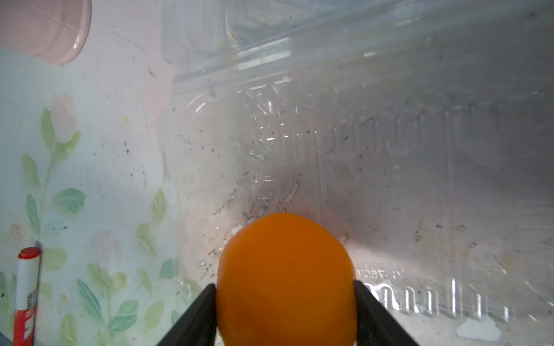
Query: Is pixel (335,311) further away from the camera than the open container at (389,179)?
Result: no
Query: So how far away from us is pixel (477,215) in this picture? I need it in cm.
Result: approx. 10.8 centimetres
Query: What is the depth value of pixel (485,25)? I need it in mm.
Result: approx. 101 millimetres
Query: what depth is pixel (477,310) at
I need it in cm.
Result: approx. 11.1 centimetres
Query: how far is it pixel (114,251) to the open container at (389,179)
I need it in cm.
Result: approx. 24.8 centimetres
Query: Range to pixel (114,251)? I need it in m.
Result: approx. 0.190 metres
